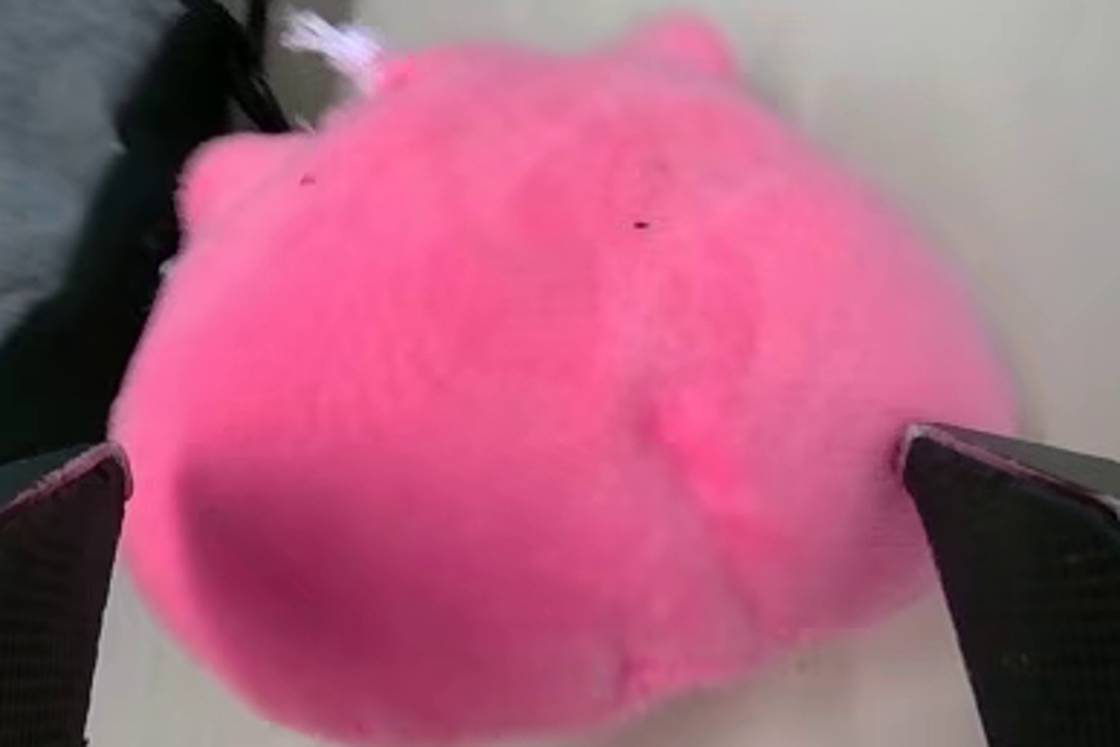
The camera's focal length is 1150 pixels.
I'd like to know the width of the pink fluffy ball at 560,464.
9.0 cm
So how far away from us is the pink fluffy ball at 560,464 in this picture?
10.4 cm
